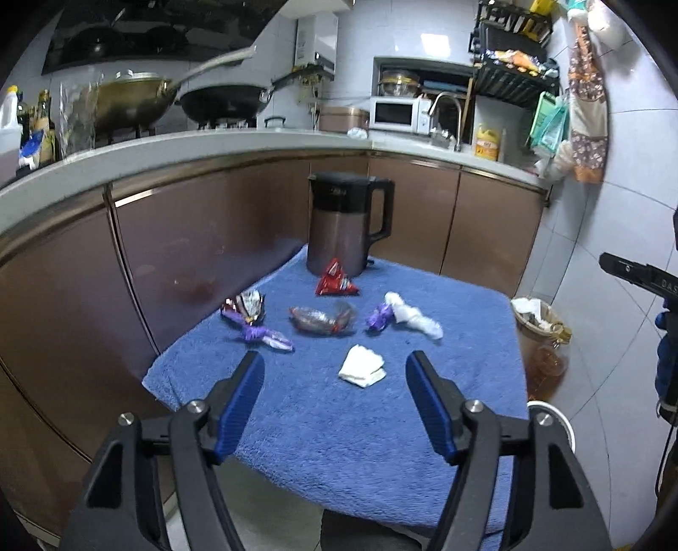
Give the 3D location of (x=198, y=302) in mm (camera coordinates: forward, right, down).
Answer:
(441, -259, 33)

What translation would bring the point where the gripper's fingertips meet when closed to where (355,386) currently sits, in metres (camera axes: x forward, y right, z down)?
(0.225, 0.029, 0.112)

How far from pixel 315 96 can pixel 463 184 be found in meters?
1.192

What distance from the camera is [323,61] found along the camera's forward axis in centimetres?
117.2

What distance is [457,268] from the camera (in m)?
1.237

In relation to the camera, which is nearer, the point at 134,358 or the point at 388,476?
the point at 388,476

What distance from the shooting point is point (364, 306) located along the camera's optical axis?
532 millimetres

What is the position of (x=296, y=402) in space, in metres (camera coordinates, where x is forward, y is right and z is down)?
(0.326, -0.053, 0.160)

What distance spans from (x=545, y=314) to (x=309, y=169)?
1.131m

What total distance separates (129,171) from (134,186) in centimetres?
2.7

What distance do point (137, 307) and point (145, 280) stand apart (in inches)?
1.79

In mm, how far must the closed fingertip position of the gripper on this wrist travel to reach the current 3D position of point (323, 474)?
212

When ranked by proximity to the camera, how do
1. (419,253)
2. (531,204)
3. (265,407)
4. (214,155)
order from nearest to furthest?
(265,407)
(214,155)
(531,204)
(419,253)

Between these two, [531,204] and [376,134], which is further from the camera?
[376,134]

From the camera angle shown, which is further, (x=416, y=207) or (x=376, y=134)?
(x=376, y=134)

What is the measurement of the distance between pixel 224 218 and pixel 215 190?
2.43 inches

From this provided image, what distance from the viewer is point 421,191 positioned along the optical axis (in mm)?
1140

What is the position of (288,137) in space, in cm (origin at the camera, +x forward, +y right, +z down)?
(54.2, -11.2, -35.0)

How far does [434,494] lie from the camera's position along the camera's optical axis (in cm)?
20.8

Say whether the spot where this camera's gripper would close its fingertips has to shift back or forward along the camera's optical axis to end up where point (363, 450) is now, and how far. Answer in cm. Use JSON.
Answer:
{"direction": "forward", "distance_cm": 13.8}

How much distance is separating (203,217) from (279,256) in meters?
0.281

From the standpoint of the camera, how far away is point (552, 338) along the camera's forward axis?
688 millimetres

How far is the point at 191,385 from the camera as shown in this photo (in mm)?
322

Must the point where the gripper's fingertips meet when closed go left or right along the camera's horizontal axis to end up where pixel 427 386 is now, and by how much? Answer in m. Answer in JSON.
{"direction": "right", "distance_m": 0.035}

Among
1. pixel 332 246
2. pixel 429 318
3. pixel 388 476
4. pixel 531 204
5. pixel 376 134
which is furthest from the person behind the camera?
pixel 376 134

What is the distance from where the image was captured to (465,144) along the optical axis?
134.5 cm

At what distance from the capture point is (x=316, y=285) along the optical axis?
59.5 centimetres
